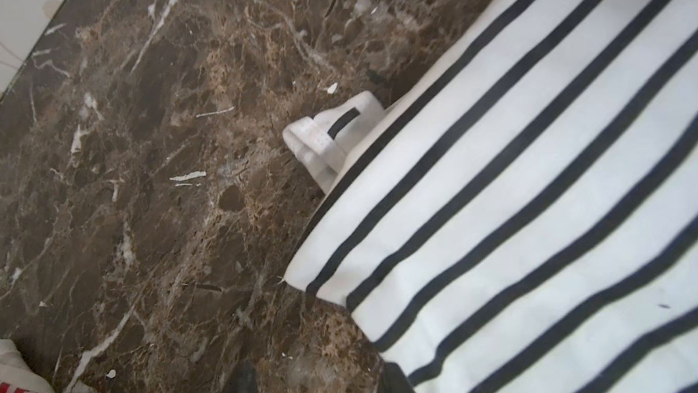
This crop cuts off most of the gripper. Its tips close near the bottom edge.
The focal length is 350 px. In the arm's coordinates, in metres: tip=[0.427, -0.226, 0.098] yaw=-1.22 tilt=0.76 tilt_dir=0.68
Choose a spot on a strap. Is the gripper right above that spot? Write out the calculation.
Strap: at (335, 130)
Going straight down, the gripper lands at: (363, 335)
Gap right in the image ≈ -0.007 m
Gap up in the image ≈ 0.094 m
Image right, in the arm's axes = (cos(yaw), sin(yaw)) = (cos(-1.22), sin(-1.22)) = (0.344, -0.939)
Image up, in the arm's axes = (-sin(yaw), cos(yaw)) = (0.939, 0.344)
Move = gap right · image right + gap up · image up = -0.007 · (0.344, -0.939) + 0.094 · (0.939, 0.344) = (0.086, 0.039) m
New position = tip + move = (0.427, -0.226) + (0.086, 0.039) = (0.513, -0.187) m
Length of the move = √(0.086² + 0.039²) = 0.094 m
Lined up (within 0.02 m)? 0.094 ≥ 0.02, so no
